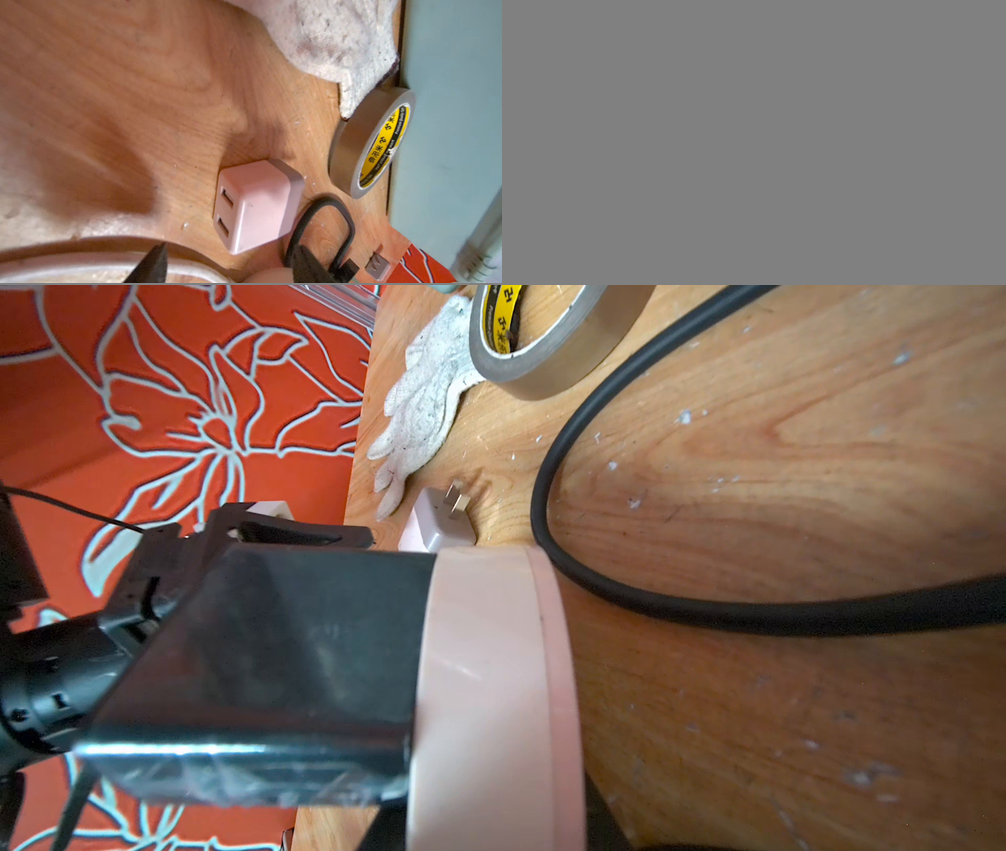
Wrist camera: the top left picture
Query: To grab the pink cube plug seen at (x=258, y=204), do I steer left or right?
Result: right
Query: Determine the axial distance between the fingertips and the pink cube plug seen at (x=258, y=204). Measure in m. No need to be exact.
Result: 0.02
